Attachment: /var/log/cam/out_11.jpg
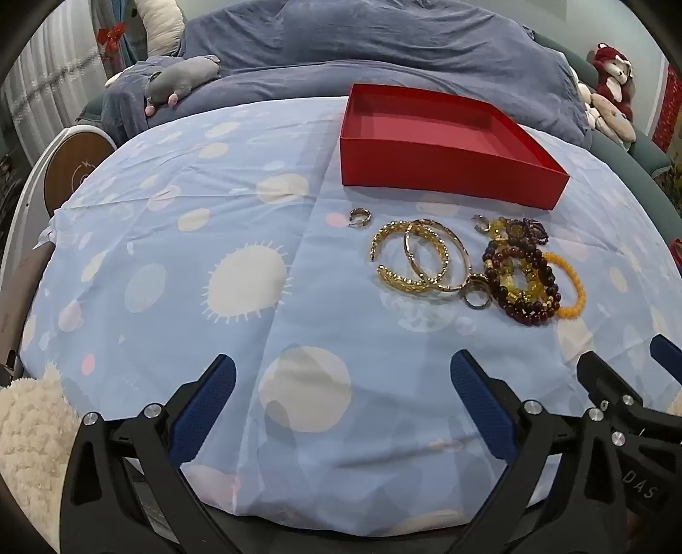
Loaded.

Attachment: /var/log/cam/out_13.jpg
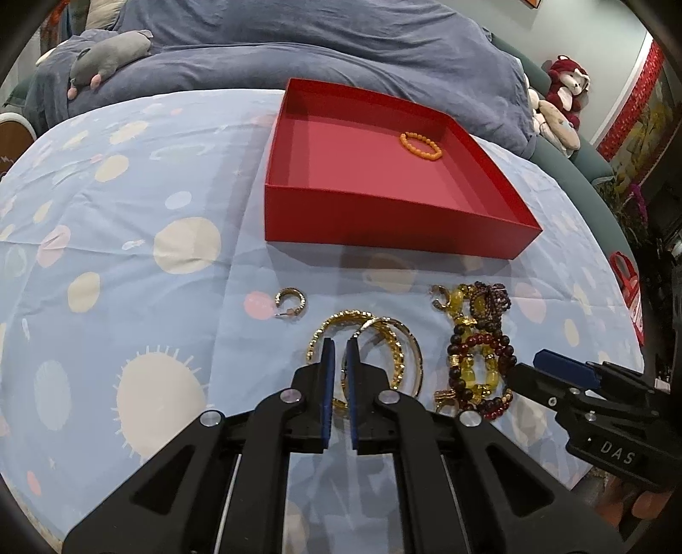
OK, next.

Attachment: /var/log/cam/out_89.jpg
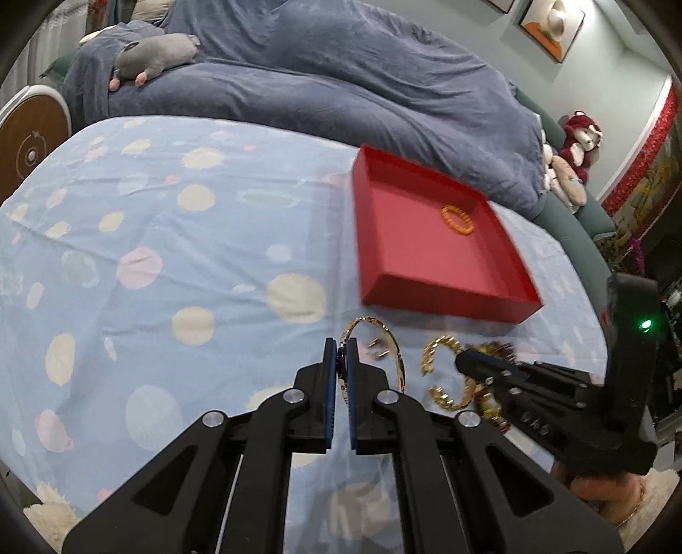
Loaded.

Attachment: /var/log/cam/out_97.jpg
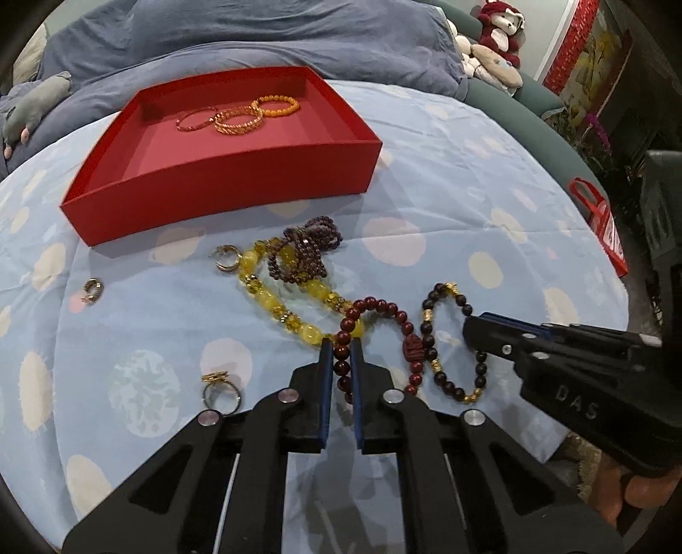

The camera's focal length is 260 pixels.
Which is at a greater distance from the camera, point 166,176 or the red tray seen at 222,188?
the red tray seen at 222,188

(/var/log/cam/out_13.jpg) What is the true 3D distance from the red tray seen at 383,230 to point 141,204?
around 0.198 m

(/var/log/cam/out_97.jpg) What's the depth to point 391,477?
around 0.105 m

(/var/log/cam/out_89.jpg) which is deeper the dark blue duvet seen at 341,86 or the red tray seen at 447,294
the dark blue duvet

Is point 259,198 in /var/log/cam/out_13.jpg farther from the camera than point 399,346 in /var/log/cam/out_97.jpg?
yes

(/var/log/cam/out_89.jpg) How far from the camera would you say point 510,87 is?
around 1.085 m

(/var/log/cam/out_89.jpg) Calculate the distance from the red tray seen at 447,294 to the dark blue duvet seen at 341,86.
around 1.042 m

